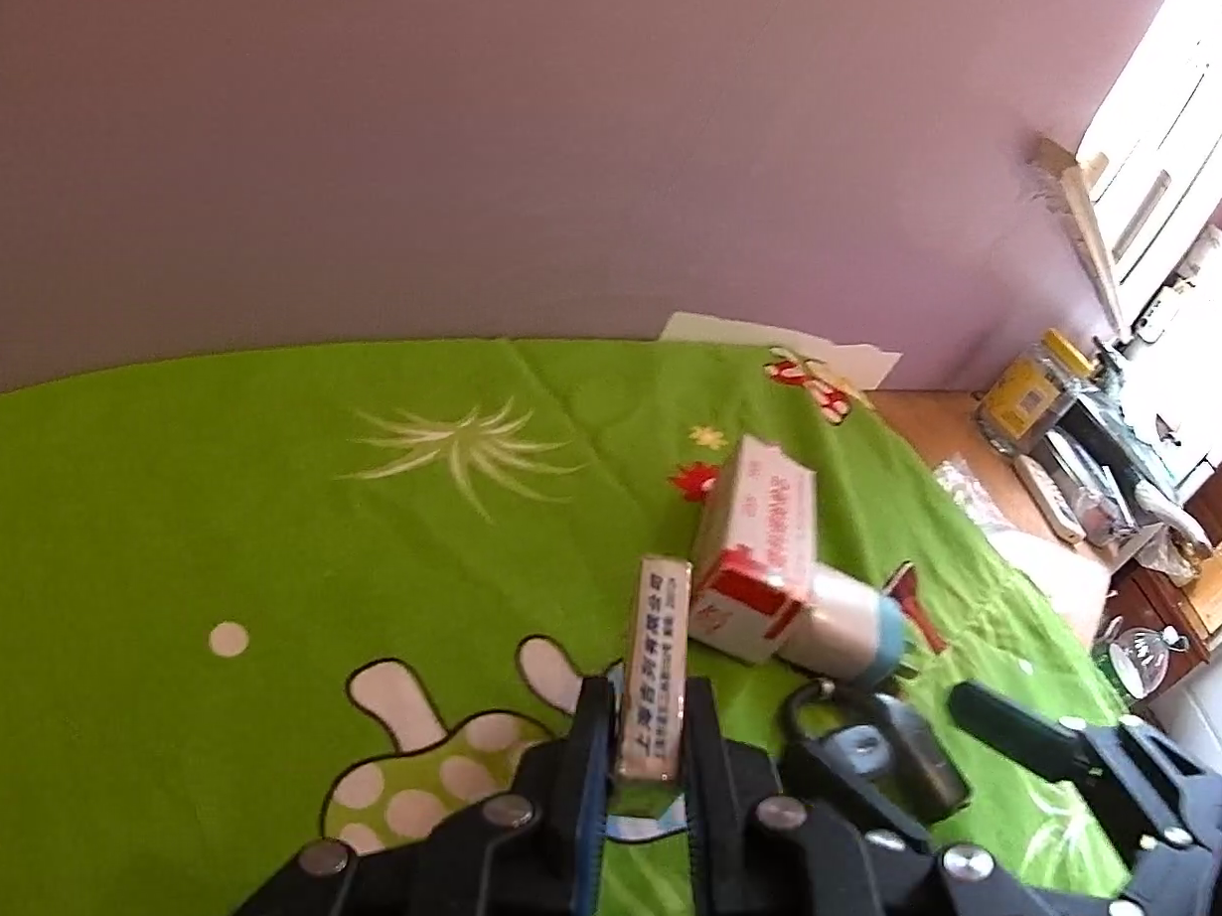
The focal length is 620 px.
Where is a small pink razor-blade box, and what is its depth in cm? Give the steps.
Pixel: (656, 681)
Edges: (624, 683), (684, 689)
Apparent span = sqrt((684 - 624)**2 + (689 - 683)**2) = 60 px
Actual span ~ 1.1 cm
Distance = focal length * actual span / apparent span = 620 * 1.1 / 60 = 11.4 cm
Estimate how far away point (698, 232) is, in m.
0.26
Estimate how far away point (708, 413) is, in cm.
27.3
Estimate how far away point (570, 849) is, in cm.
7.3
